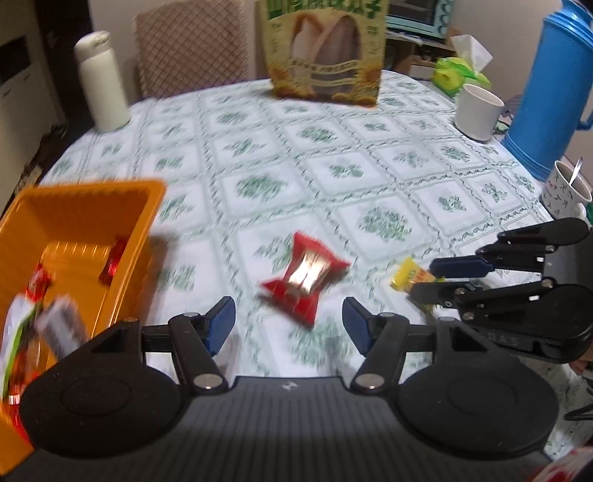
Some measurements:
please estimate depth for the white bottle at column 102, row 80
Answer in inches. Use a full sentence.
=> The white bottle at column 102, row 80 sits 12.7 inches from the camera.
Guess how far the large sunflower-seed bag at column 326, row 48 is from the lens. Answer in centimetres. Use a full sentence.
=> The distance from the camera to the large sunflower-seed bag at column 326, row 48 is 35.5 centimetres.
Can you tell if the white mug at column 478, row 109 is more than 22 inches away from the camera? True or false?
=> false
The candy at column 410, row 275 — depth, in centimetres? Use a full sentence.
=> The camera is separated from the candy at column 410, row 275 by 21.2 centimetres.
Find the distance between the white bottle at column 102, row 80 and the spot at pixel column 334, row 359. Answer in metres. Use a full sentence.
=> The actual distance between the white bottle at column 102, row 80 and the spot at pixel column 334, row 359 is close to 0.501 metres.
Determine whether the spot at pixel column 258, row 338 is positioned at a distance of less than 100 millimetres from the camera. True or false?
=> false
